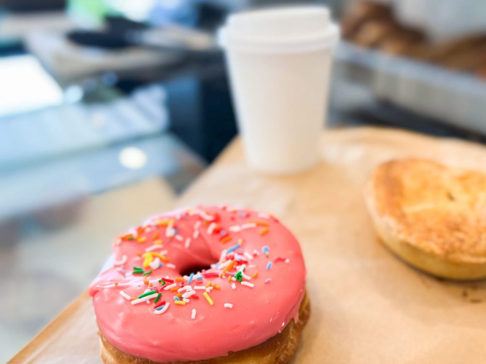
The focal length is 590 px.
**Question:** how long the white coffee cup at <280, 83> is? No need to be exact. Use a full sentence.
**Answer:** The overall length of the white coffee cup at <280, 83> works out to 12 centimetres.

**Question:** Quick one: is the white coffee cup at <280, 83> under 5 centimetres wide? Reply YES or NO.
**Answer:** NO.

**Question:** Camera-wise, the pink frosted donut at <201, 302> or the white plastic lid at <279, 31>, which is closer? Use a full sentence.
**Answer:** For the pink frosted donut at <201, 302> versus the white plastic lid at <279, 31>, closer to the camera is the pink frosted donut.

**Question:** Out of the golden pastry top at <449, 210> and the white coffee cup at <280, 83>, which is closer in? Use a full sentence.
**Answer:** Of the golden pastry top at <449, 210> and the white coffee cup at <280, 83>, the lower depth value goes to the golden pastry top.

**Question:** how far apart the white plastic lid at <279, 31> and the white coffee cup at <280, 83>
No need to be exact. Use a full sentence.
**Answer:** The vector from the white plastic lid at <279, 31> to the white coffee cup at <280, 83> has a length of 4 centimetres.

